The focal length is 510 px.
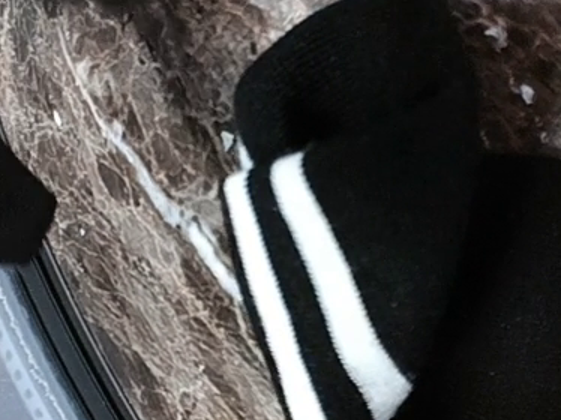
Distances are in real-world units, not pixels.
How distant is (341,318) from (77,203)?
0.356ft

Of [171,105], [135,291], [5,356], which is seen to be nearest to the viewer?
[171,105]

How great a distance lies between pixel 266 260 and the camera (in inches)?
2.41

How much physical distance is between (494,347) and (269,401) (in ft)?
0.199

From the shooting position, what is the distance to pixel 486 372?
6.6 cm

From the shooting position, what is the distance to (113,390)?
0.164 m

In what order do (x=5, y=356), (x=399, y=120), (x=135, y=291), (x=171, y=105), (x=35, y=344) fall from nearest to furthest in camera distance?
(x=399, y=120)
(x=171, y=105)
(x=135, y=291)
(x=35, y=344)
(x=5, y=356)

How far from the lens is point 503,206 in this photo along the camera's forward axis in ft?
0.202

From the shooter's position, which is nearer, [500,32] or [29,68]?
[500,32]

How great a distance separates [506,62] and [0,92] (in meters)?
0.169

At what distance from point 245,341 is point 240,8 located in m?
0.068

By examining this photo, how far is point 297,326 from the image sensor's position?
0.061 meters

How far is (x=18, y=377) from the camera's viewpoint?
0.770ft

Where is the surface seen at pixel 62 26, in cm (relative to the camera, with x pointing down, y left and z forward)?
(-5.0, 6.1, 12.7)

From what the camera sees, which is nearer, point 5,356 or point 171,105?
point 171,105

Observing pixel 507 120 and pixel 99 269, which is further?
pixel 99 269

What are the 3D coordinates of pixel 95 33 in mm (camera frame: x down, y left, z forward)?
(-43, 46, 117)

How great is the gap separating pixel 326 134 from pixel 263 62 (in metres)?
0.013

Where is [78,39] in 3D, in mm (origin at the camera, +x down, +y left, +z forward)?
(-44, 53, 122)

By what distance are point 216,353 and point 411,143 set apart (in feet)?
0.271

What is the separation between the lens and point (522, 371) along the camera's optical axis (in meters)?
0.062

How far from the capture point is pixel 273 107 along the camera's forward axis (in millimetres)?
63

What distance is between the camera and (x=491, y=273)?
64 millimetres
